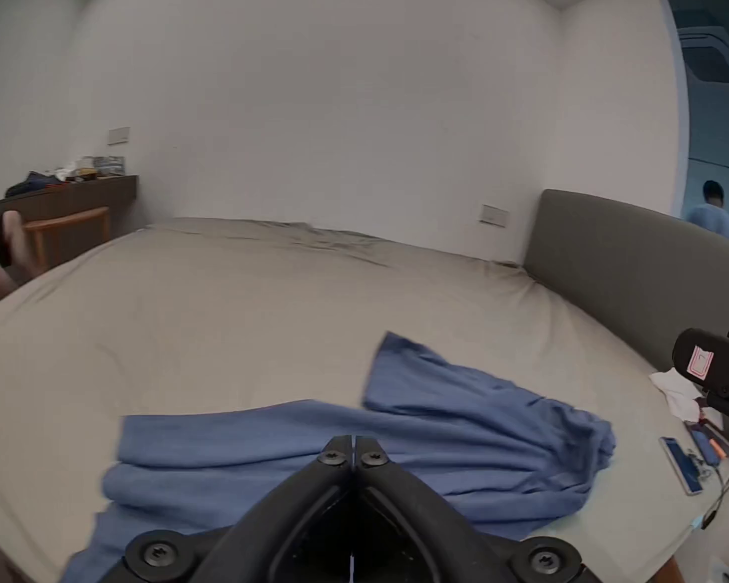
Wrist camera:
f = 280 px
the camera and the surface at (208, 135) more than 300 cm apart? No
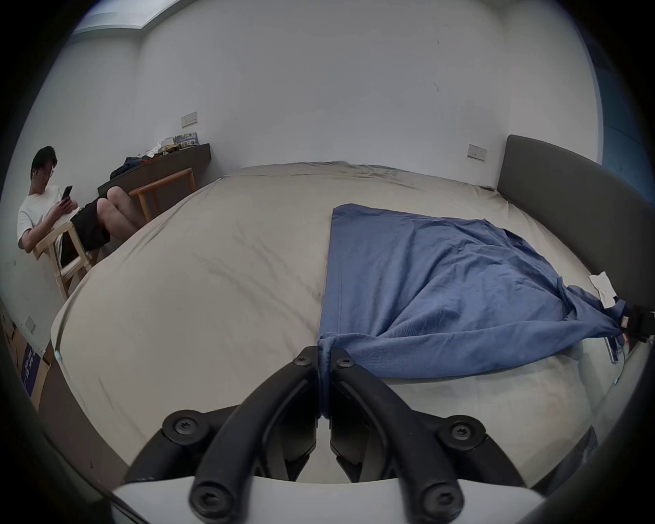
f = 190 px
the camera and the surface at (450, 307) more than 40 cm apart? No
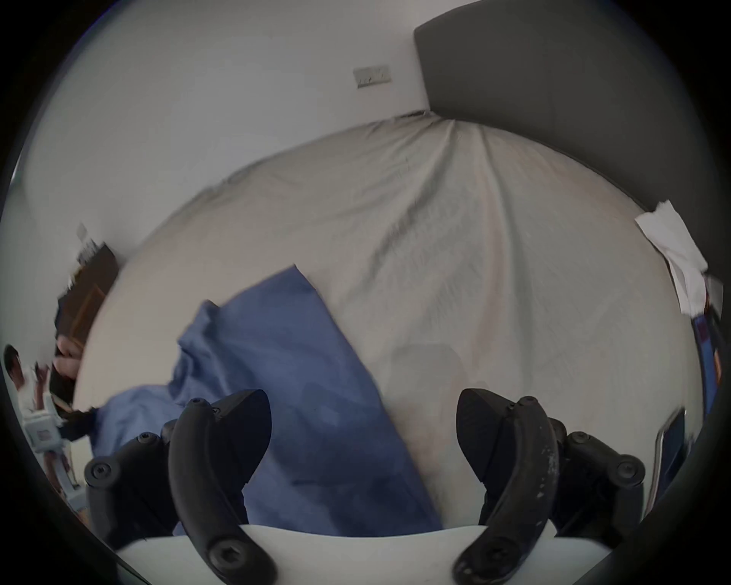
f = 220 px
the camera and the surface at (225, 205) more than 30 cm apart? Yes
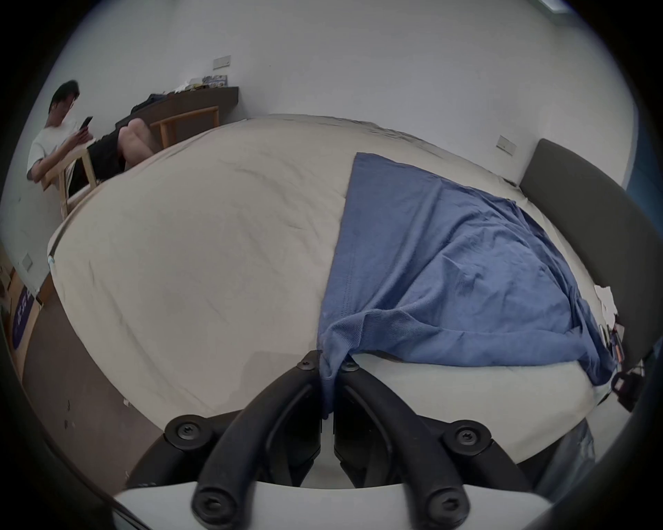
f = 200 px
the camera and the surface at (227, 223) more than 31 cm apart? No
